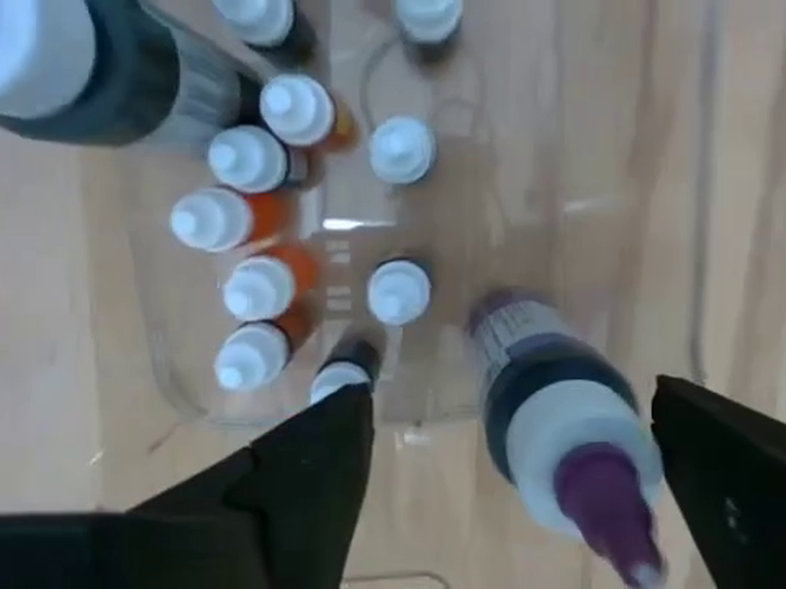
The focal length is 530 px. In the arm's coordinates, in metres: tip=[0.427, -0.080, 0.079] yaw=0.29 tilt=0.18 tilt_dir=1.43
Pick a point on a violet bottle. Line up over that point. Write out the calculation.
Violet bottle: pixel (562, 434)
Going straight down, the gripper lands at: (506, 386)
Offset right in the picture ~ 0.008 m
Offset up in the picture ~ -0.004 m
Picture right, in the arm's axes = (cos(yaw), sin(yaw)) = (cos(0.29), sin(0.29)) = (0.958, 0.286)
Picture up, in the arm's axes = (-sin(yaw), cos(yaw)) = (-0.286, 0.958)
Move = offset right * picture right + offset up * picture up = 0.008 * (0.958, 0.286) + (-0.004) * (-0.286, 0.958) = (0.009, -0.002) m
Target = tip + move = (0.427, -0.080) + (0.009, -0.002) = (0.436, -0.082) m
Length of the move = sqrt(0.009**2 + (-0.002)**2) = 0.009 m
Lined up to begin with (within 0.02 m)? 0.009 < 0.02, so yes
